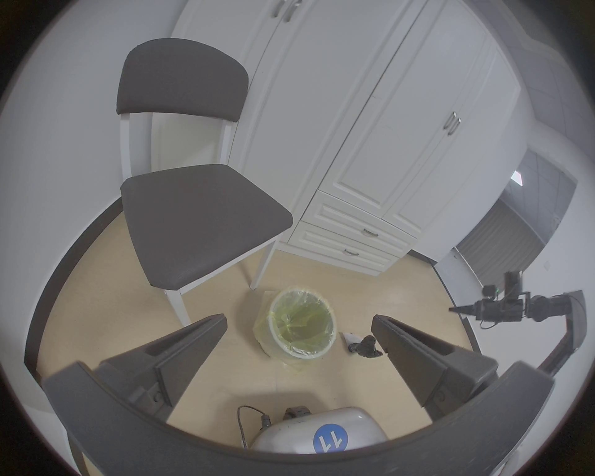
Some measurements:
greater camera distance (the spot at pixel (339,153), the spot at pixel (389,276)):
The spot at pixel (389,276).
the spot at pixel (353,161) depth (from camera):
61.2 centimeters.
3D dist the spot at pixel (239,99) to the spot at pixel (339,153):
42.0 centimeters.
depth separation the spot at pixel (362,103) to the spot at pixel (388,280):
78.3 centimeters.
the spot at pixel (292,263) camera depth:
93.8 centimeters.
lens-to-spot at pixel (239,99) distance:
40.6 centimeters.
